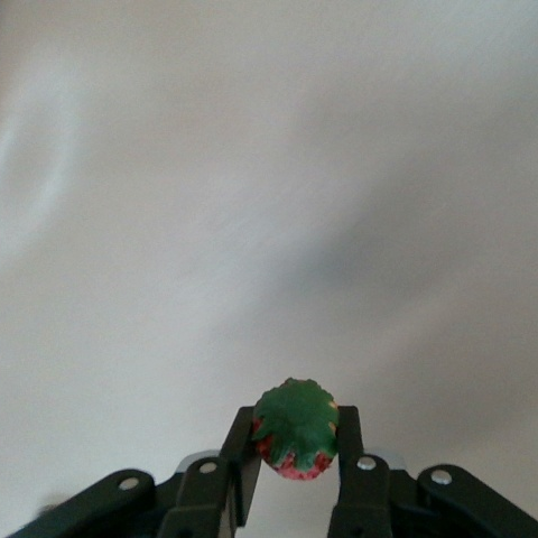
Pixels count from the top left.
Tell me the distance from the camera to the bumpy strawberry at pixel x=295, y=425. Use centimetres. A rough figure will do. Answer: about 14 cm
Can I get the width of the bumpy strawberry at pixel x=295, y=425? Use centimetres. A rough figure will do. Answer: about 3 cm
